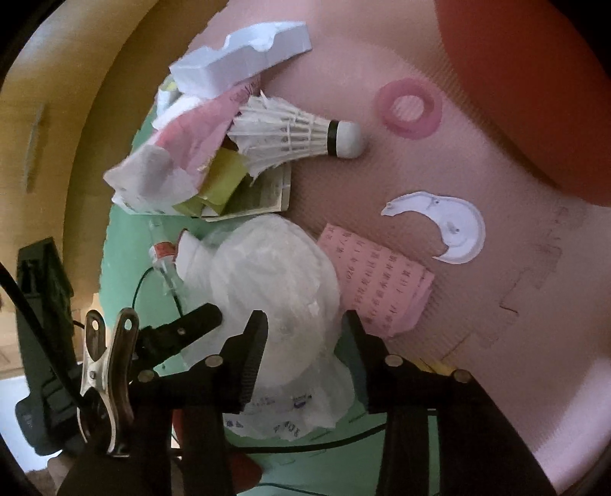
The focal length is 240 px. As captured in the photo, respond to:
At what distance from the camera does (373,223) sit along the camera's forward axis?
0.16m

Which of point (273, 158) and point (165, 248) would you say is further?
point (165, 248)

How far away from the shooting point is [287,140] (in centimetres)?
14.4

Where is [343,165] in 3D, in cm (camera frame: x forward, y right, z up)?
(16.3, 2.8, 6.6)

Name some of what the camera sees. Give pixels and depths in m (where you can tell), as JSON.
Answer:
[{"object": "white torn lid", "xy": [451, 225], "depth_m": 0.133}, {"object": "shuttlecock", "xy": [298, 134], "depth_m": 0.142}, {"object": "pink ring", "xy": [409, 109]}, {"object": "pink paper", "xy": [382, 286], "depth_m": 0.139}]

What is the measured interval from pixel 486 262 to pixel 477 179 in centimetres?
5.6

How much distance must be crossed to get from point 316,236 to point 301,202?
0.098 feet

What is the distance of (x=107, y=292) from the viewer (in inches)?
17.75

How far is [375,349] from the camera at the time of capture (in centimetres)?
8.7

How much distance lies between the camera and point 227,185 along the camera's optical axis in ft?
0.52

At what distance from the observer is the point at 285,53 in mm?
148

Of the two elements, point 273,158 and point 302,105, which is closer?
point 273,158

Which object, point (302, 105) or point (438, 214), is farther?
point (302, 105)

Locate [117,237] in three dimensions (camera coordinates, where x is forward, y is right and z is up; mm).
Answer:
(380, -396, 39)

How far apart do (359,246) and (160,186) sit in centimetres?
14.1

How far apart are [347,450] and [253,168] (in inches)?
10.86

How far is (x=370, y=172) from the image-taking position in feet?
0.51

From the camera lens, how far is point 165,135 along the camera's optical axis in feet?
0.37
